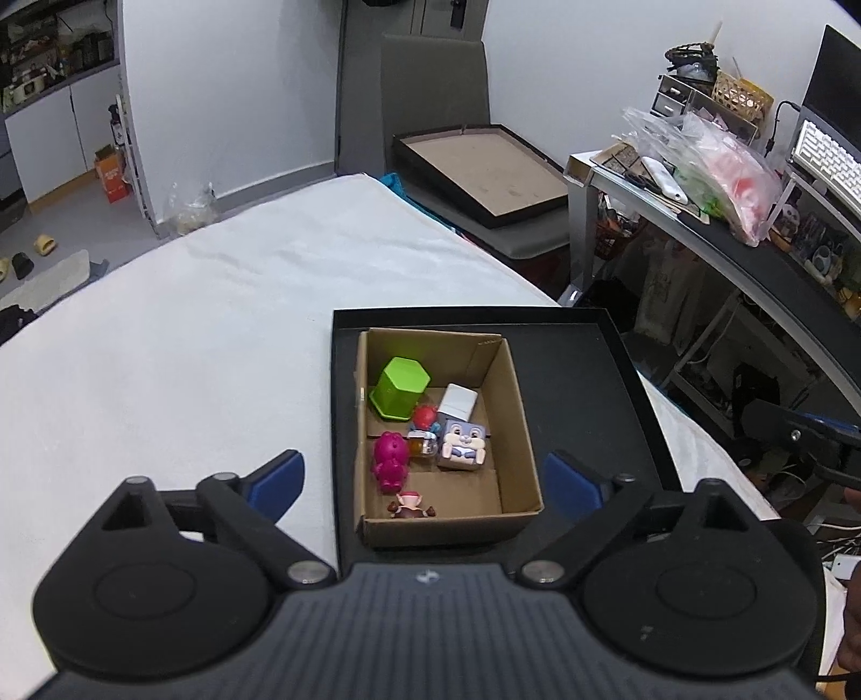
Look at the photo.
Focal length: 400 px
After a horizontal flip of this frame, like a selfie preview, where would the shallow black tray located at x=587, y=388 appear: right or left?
left

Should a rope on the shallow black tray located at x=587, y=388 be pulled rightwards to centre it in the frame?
no

